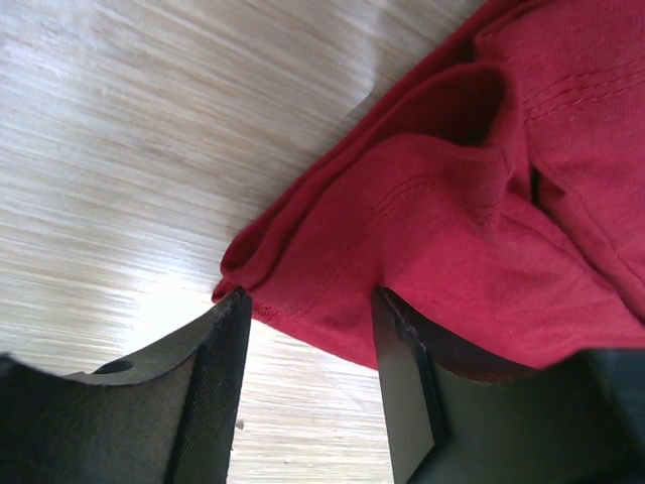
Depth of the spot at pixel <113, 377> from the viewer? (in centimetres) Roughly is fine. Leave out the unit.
6
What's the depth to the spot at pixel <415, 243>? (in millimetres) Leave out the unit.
134
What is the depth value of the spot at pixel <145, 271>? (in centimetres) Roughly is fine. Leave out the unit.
14
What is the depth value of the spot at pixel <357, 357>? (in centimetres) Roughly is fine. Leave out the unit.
18
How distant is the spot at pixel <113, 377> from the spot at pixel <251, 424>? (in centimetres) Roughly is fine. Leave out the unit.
19
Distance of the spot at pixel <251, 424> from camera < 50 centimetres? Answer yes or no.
yes
